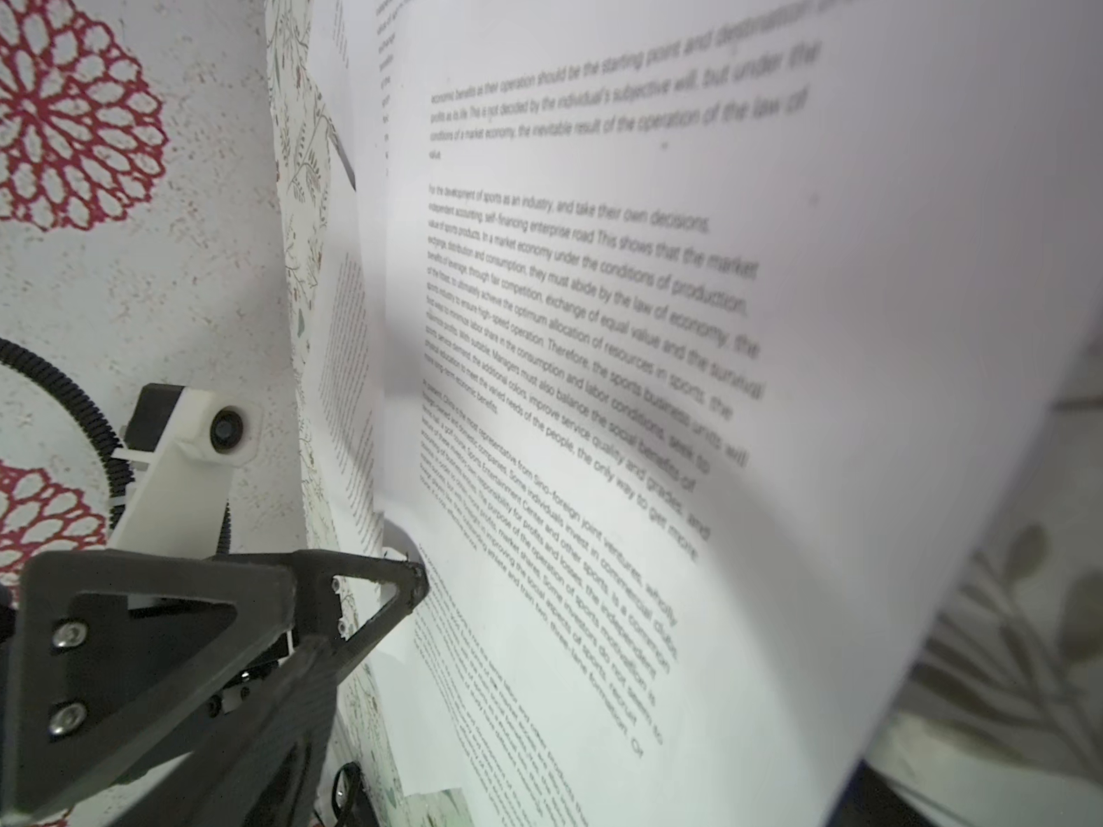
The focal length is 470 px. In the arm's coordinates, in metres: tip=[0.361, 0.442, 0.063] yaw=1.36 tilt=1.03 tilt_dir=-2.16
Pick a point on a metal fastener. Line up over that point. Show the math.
Metal fastener: pixel (64, 721)
Spot straight below the gripper: (636, 617)
Gap right in the picture ≈ -0.095 m
Gap up in the picture ≈ -0.037 m
Picture right, in the arm's axes = (cos(yaw), sin(yaw)) = (cos(1.36), sin(1.36)) = (0.209, 0.978)
Picture up, in the arm's axes = (-sin(yaw), cos(yaw)) = (-0.978, 0.209)
Move = gap right × picture right + gap up × picture up = -0.095 × (0.209, 0.978) + (-0.037) × (-0.978, 0.209) = (0.016, -0.101) m
Target = tip + move = (0.361, 0.442) + (0.016, -0.101) = (0.377, 0.341) m
Distance to move = √(0.016² + (-0.101)²) = 0.102 m
Lined up before the move (within 0.02 m)? 0.102 ≥ 0.02, so no
